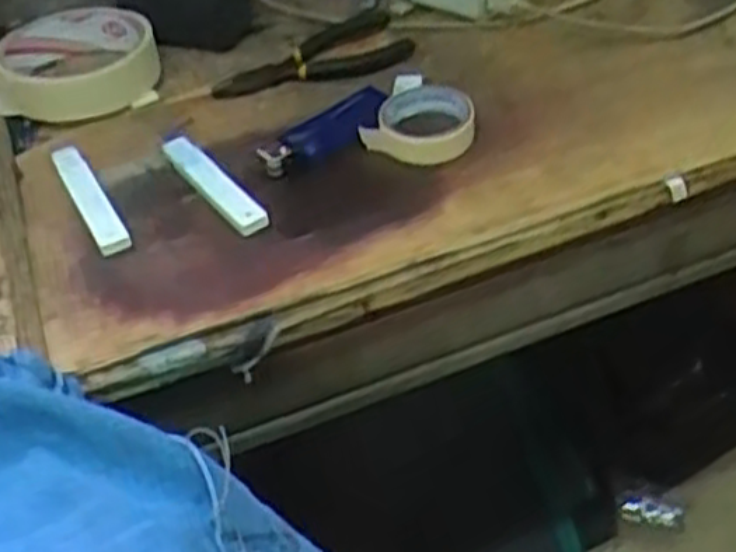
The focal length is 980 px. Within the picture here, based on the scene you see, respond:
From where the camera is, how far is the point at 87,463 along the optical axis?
352 millimetres

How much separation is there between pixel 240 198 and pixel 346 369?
98mm

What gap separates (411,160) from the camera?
1.651 feet

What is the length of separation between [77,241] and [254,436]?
0.128 m

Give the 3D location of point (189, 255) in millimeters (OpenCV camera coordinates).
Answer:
(-83, -10, 463)

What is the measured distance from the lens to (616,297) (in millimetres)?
533

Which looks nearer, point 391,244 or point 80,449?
point 80,449

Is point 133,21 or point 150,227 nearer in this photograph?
point 150,227

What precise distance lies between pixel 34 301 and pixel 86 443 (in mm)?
110

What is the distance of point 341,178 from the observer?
0.499 meters

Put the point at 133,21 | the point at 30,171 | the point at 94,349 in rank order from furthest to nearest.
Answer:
the point at 133,21
the point at 30,171
the point at 94,349

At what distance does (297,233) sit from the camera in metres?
0.467

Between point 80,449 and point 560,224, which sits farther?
point 560,224

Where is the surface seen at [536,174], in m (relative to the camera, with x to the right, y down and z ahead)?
(0.084, -0.051, 0.485)

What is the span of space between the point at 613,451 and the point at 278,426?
786 mm

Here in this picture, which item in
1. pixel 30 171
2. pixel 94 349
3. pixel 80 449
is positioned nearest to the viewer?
pixel 80 449

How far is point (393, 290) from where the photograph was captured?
44.7cm

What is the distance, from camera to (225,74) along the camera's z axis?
1.896 ft

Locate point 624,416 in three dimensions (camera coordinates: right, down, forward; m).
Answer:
(0.315, 0.173, 1.193)

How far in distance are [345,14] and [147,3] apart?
0.121 meters

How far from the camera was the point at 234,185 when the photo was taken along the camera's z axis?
496mm

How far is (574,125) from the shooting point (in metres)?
0.510

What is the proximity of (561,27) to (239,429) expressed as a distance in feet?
0.994
